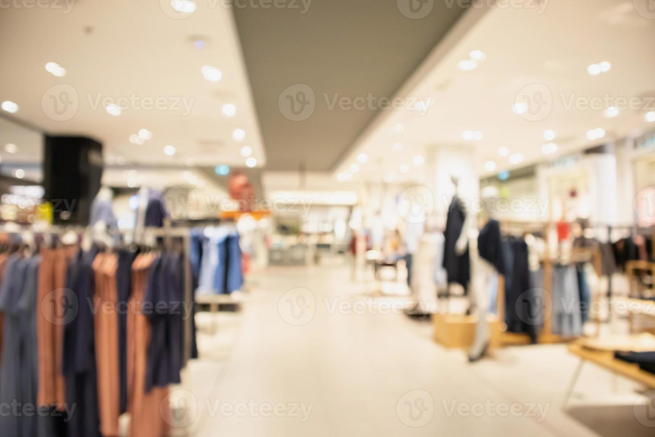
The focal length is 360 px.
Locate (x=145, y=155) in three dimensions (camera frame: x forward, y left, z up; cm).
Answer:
(1000, 504, 175)

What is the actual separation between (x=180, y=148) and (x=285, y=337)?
20.6ft

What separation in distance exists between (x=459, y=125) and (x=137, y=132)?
6.51m

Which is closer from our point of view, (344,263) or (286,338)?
(286,338)

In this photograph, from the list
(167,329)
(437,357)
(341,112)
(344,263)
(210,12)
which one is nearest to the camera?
(167,329)

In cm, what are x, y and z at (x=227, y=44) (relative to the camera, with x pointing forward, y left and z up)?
(393, 109, 189)

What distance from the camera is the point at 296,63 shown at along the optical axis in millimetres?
4852

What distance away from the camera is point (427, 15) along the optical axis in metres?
3.66

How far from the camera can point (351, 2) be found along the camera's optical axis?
349 centimetres

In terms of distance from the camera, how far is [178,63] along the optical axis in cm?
433

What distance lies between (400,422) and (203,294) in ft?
10.7

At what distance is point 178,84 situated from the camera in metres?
5.00

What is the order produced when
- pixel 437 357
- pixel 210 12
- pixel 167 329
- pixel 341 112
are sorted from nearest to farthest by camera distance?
pixel 167 329 < pixel 210 12 < pixel 437 357 < pixel 341 112

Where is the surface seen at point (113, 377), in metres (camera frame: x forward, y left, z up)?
(2.31, 1.37, -1.02)

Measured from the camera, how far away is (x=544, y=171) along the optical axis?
1059 centimetres

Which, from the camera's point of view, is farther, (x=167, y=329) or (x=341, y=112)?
(x=341, y=112)

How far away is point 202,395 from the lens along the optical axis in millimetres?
3230

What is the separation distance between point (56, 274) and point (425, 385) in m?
3.16

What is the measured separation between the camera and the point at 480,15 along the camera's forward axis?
130 inches

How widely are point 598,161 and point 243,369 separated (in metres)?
8.79

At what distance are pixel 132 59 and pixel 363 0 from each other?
9.03 ft

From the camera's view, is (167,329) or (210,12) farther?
(210,12)

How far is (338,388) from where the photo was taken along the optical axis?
3395mm
